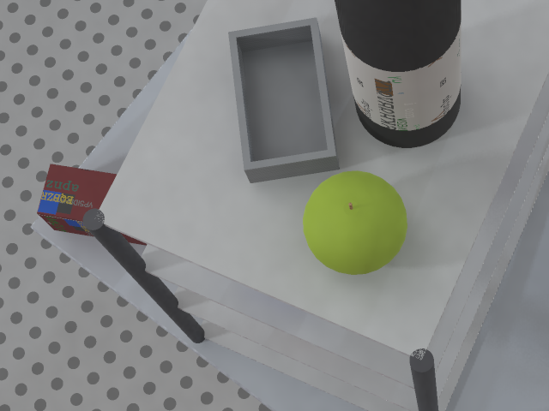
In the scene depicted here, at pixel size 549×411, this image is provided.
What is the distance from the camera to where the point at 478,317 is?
1.47 meters

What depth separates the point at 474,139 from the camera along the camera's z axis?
3.467ft

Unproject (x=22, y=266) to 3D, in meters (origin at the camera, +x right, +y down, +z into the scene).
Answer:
(-0.480, 0.117, 2.453)

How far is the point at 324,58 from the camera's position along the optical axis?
1.10 m

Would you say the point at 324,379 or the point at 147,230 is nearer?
the point at 147,230

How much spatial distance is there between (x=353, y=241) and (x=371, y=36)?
0.17m

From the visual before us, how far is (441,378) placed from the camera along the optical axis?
51.20 inches

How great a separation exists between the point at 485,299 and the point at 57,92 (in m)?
1.32

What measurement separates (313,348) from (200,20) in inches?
15.15

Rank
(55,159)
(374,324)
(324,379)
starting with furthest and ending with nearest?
1. (55,159)
2. (324,379)
3. (374,324)

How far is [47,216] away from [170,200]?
47.5cm

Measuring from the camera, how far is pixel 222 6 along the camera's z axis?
1.13 metres

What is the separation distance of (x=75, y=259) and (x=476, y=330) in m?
0.49

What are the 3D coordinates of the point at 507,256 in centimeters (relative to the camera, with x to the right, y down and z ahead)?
(26.8, 5.9, 148.4)

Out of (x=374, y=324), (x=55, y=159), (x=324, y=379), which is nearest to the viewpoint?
(x=374, y=324)

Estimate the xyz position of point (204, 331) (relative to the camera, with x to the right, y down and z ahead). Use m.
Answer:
(-0.082, 0.148, 1.505)

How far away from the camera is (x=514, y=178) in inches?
47.18

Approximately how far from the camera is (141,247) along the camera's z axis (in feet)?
5.11

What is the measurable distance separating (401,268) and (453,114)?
5.22 inches

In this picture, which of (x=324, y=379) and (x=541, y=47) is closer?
(x=541, y=47)

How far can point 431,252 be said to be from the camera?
3.387ft

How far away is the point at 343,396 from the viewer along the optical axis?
57.47 inches
